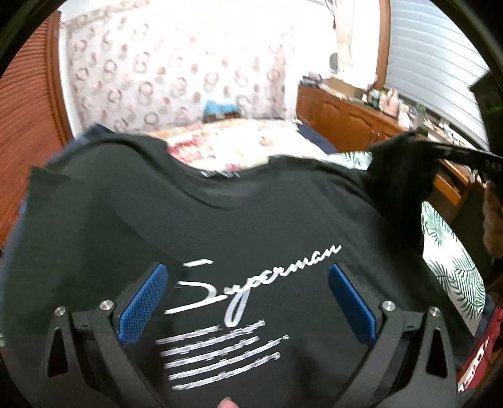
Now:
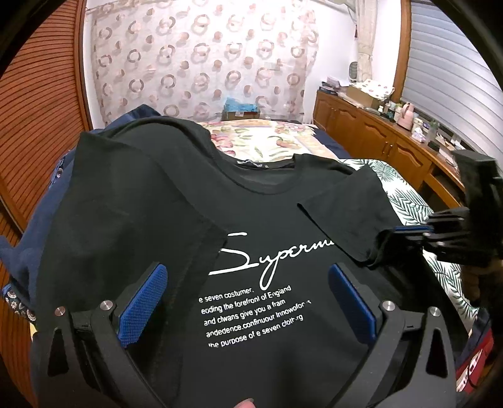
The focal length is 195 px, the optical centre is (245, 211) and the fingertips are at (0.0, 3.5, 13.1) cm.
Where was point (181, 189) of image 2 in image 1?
[129, 220]
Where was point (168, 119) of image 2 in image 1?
[121, 138]
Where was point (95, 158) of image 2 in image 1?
[42, 195]
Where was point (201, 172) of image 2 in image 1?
[155, 194]
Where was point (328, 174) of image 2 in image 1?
[309, 177]
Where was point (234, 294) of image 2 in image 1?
[199, 333]
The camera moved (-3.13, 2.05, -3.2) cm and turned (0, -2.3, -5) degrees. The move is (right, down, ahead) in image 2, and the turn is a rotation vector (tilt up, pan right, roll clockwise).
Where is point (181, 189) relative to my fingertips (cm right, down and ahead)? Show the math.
Same point in image 1: (129, 220)
Lens distortion: too large to triangulate
Estimated depth ~ 18.9 cm
Right of the camera ~ -6.5 cm
Down from the camera ~ -2.2 cm
Offset = (right, down, depth) - fingertips = (-6.5, -2.2, 18.9) - (0.0, 3.5, 13.1) = (-6.5, -5.7, 5.8) cm
Between the fingers? no
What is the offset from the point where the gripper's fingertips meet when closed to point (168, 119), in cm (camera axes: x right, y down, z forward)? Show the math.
Same point in image 1: (121, 138)
Lens distortion: too large to triangulate
Estimated depth ~ 20.9 cm
Right of the camera ~ -9.5 cm
Down from the camera ~ -11.4 cm
Offset = (right, down, depth) - fingertips = (-9.5, -11.4, 20.9) - (0.0, 3.5, 13.1) = (-9.5, -14.9, 7.8) cm
Between the fingers? no
